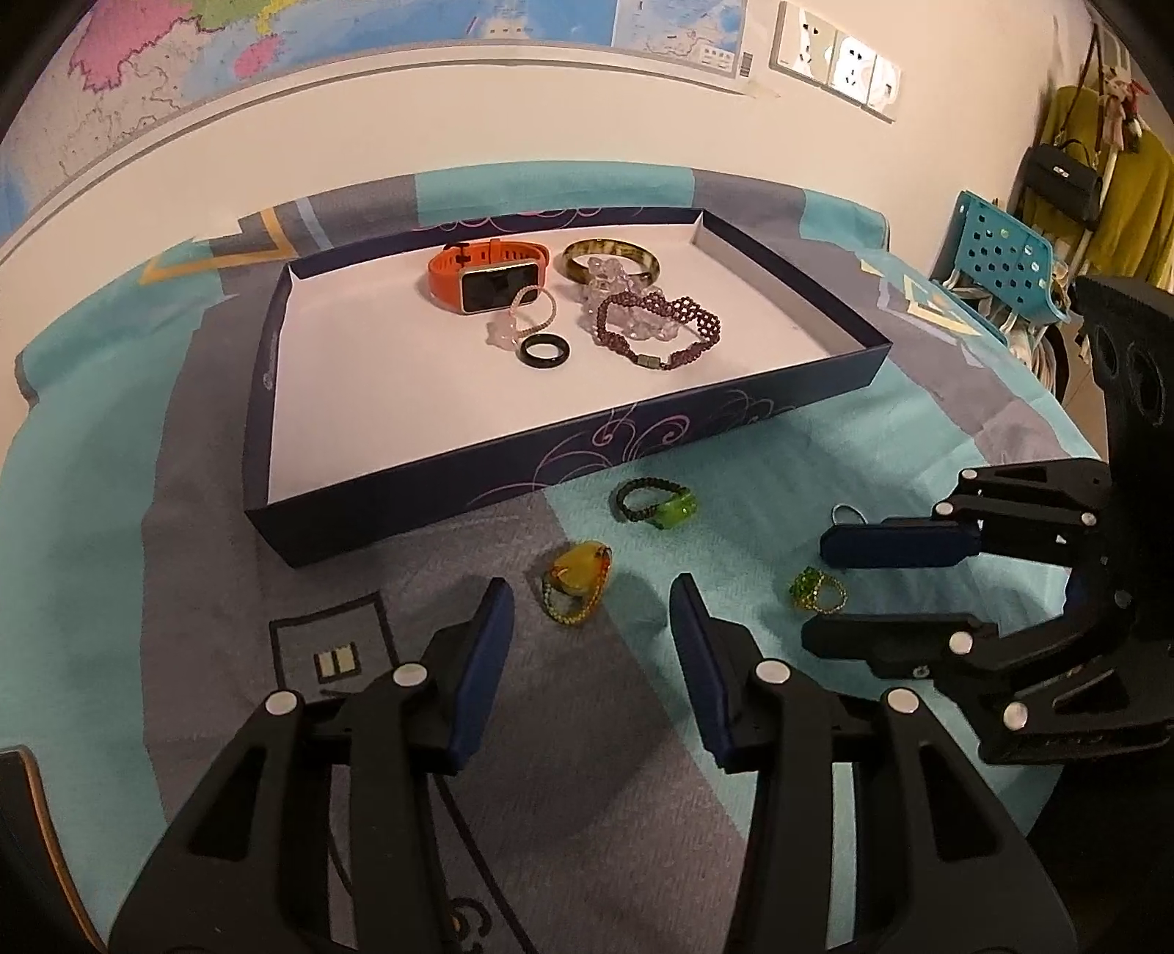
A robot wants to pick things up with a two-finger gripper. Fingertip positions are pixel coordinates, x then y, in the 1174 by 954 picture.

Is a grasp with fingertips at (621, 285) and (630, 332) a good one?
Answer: Yes

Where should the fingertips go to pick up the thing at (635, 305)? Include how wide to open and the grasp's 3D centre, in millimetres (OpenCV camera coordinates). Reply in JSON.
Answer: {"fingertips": [[685, 349], [729, 319]], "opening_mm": 48, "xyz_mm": [61, -72, 221]}

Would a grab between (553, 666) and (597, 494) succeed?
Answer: No

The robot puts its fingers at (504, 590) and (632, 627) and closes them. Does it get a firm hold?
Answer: No

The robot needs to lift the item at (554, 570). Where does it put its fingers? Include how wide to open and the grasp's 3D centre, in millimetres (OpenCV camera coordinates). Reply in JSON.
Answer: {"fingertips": [[481, 562], [671, 581]], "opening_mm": 58, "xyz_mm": [-4, 30, 133]}

